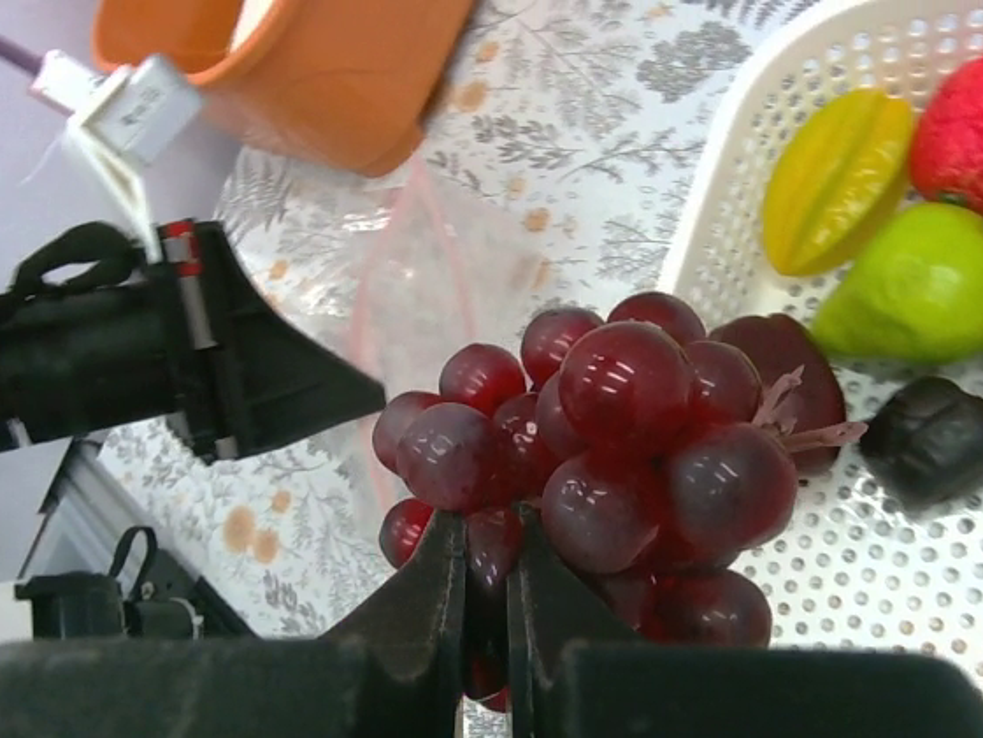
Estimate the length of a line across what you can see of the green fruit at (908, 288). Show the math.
Real size ≈ 6.4 cm
Edge pixels: (868, 248), (975, 354)
Size in pixels = sqrt((975 - 868)^2 + (354 - 248)^2) = 151 px
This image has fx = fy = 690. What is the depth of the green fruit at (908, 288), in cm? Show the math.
Distance = focal length * real size / size in pixels = 690 * 6.4 / 151 = 29.2 cm
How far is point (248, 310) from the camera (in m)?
0.294
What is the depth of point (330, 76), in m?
0.480
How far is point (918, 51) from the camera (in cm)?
32.0
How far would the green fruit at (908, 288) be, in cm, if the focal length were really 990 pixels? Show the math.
Distance = focal length * real size / size in pixels = 990 * 6.4 / 151 = 42.0 cm
